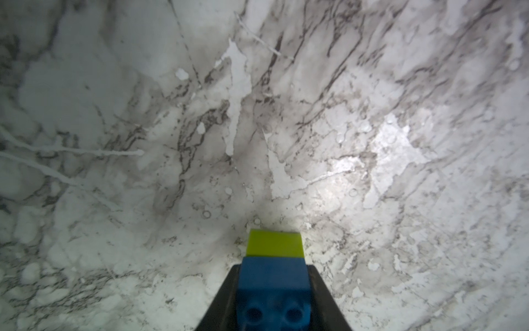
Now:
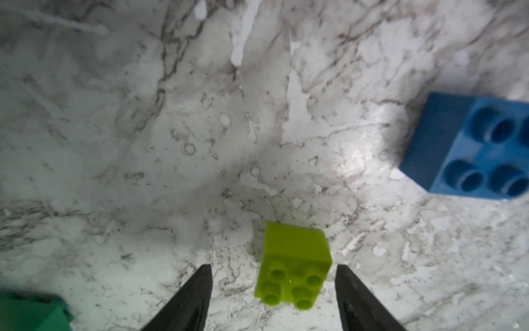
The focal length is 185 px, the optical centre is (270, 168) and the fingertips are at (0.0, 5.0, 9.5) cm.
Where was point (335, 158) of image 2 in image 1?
[316, 201]
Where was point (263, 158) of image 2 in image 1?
[261, 211]
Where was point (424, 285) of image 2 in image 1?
[424, 289]
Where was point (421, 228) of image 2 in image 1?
[403, 242]
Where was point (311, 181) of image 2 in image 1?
[301, 220]
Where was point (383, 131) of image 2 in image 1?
[347, 177]
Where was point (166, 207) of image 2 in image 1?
[195, 258]
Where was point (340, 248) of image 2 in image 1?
[339, 268]
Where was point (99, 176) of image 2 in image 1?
[145, 244]
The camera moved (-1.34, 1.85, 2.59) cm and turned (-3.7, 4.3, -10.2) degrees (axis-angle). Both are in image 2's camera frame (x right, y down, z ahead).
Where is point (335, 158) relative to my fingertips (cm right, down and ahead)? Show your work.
In image 1: (316, 201)
Lens distortion: small
Corrected for the turn = (316, 201) rotated by (3.7, -4.3, 10.2) degrees = (296, 195)
Disparity in x = 296 - 335 = -39 px
Pixels from centre = 296 - 270 = 26 px
Depth = (focal length * move right - pixels from centre * move ahead) / disparity = (185 * (-1.34) - 26 * 2.59) / (-39) = (-247.9 - 67.34) / (-39) = -315.24 / (-39) = 8.1 cm
Right of the camera = (x - centre x) * depth / focal length = (335 - 270) * 8.1 / 185 = 2.8 cm
Down from the camera = (y - centre y) * depth / focal length = (158 - 168) * 8.1 / 185 = -0.4 cm
From the fingertips = (right, down, depth) - fingertips = (2.8, -0.4, 8.1) - (0.0, 5.0, 9.5) = (2.8, -5.4, -1.4) cm
Is that point where the fingertips would close? no
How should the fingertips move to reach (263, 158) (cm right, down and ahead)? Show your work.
In image 1: (261, 211)
Lens distortion: small, but non-square pixels can throw off triangulation
Depth by eye: about 8.2 cm
Right of the camera = (x - centre x) * depth / focal length = (263 - 270) * 8.2 / 185 = -0.3 cm
Down from the camera = (y - centre y) * depth / focal length = (158 - 168) * 8.2 / 185 = -0.4 cm
From the fingertips = (right, down, depth) - fingertips = (-0.3, -0.4, 8.2) - (0.0, 5.0, 9.5) = (-0.3, -5.4, -1.3) cm
Is that point where the fingertips would close? no
